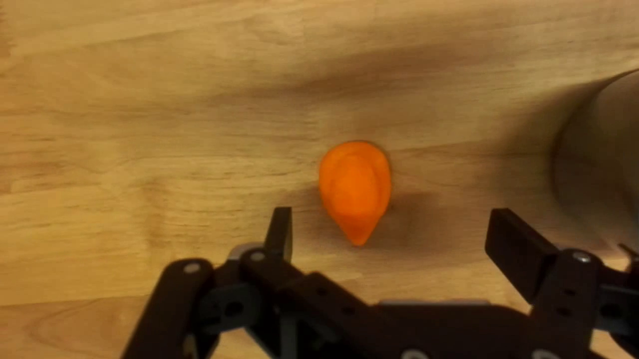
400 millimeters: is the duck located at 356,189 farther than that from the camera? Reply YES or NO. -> NO.
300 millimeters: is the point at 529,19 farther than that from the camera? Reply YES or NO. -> NO.
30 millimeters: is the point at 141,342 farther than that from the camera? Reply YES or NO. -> YES.
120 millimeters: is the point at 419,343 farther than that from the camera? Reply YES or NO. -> NO.
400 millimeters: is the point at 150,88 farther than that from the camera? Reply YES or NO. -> NO.
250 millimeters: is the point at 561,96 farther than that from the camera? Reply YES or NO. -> NO.
